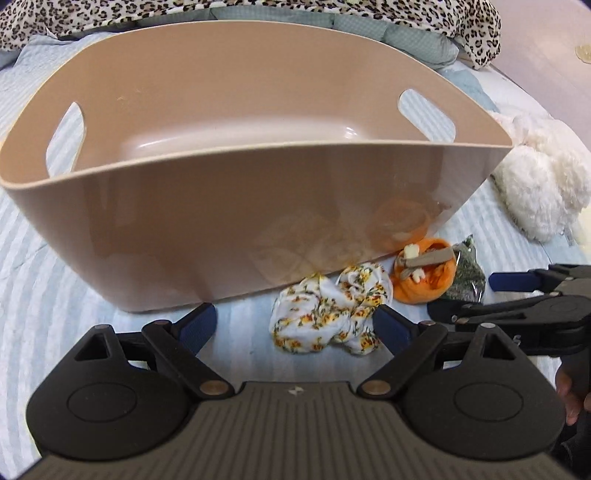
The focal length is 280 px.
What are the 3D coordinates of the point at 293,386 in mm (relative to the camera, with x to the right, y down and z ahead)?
(-1, 36, 61)

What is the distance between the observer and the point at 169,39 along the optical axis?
0.169 meters

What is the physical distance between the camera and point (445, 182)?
0.415 ft

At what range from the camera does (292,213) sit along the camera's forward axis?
10.0 centimetres

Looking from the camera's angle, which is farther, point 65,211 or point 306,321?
point 306,321

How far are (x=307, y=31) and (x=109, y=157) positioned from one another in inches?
8.54

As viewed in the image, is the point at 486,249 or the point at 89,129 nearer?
the point at 89,129

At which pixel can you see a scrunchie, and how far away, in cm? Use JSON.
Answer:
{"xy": [329, 314], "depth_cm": 14.6}

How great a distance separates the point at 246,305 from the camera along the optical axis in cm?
16.5

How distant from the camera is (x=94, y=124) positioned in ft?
0.523

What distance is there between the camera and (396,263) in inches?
7.41

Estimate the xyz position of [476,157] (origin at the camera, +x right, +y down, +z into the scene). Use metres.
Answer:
(0.094, -0.043, 0.117)

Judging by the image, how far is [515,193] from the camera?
253 mm

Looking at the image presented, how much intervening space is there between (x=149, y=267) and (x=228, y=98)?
0.206 meters

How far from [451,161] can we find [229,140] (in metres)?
0.207

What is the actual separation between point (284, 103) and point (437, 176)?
0.675 ft

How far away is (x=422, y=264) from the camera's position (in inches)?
7.23

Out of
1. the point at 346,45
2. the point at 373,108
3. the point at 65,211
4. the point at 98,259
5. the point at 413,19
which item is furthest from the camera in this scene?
the point at 413,19
